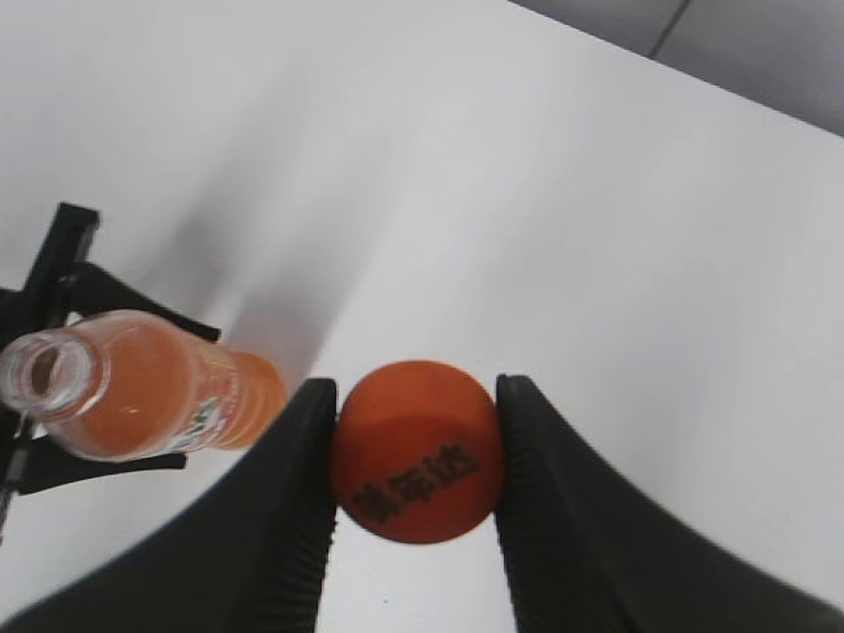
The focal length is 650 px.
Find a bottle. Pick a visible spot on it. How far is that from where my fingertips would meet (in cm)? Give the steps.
Where the fingertips would meet: at (418, 428), depth ≈ 12.1 cm
Bottle: at (121, 385), depth ≈ 24.6 cm
Ahead = object depth - fingertip depth = 24.6 - 12.1 = 12.5 cm
Right of the fingertips ≈ -11.3 cm
Down from the fingertips ≈ 1.0 cm
Distance = √(ahead² + right² + down²) = √(12.5² + (-11.3)² + 1.0²) = 16.9 cm
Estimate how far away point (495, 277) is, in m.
0.448
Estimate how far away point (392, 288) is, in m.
0.450
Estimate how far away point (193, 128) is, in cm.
47.7
